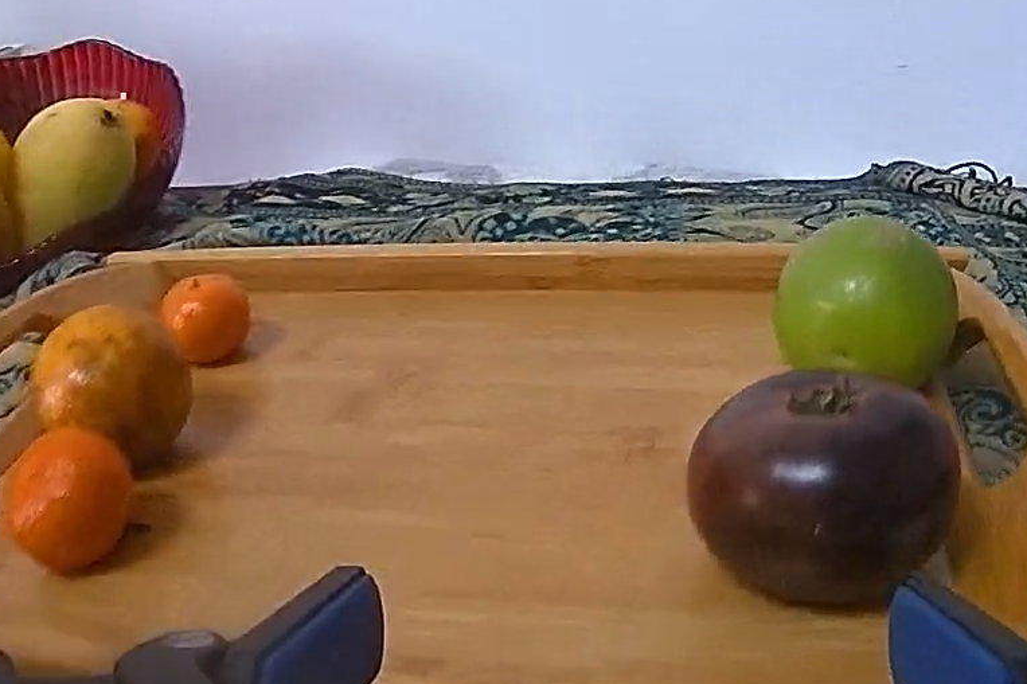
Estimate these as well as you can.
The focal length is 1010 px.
Q1. Sweeping your gaze up the frame from its lower edge, which would you notice first, the green fruit near (863, 290) or the dark purple fruit near (819, 479)?
A1. the dark purple fruit

Q2. If the photo were read like a map with north at the top, which of the dark purple fruit near (819, 479) or the green fruit near (863, 290) would be further north?
A2. the green fruit

